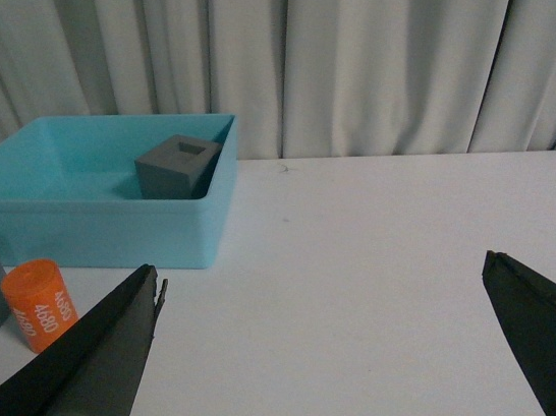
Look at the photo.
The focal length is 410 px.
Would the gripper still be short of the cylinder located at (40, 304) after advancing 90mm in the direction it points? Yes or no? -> yes
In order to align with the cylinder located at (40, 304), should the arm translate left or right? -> left
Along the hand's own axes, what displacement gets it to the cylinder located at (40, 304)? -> left 210mm, down 203mm and forward 171mm
